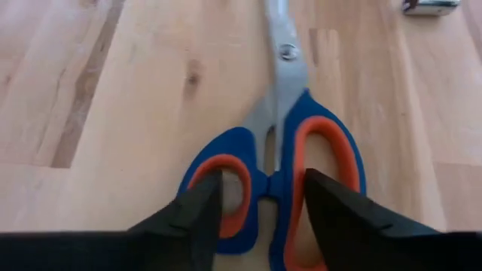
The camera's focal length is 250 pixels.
Operator: left/right distance from the fingertips to the scissors at 282,129
In centimeters, please.
Robot: right 0.9
Operator: How far is the scissors at 282,129 beyond where the jaws currently end, along the gripper axis? In centimeters, please. Leave out the unit.
Robot: 1.4
Operator: Vertically, in the gripper's view, how far is the scissors at 282,129 from the jaws' center line? In centimeters, please.
Robot: up 1.9
